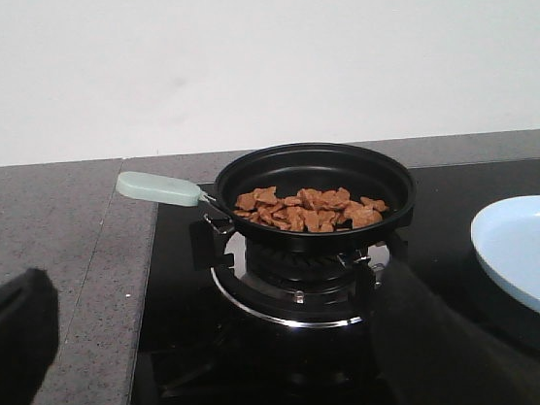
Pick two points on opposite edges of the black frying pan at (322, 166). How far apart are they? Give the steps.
Actual size ≈ 20.7 cm
Opposite edges: (140, 198), (414, 198)
Size in pixels = 414 - 140 = 274 px
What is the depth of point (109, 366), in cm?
36.1
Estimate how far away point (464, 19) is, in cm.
61.2
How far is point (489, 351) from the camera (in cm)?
7.6
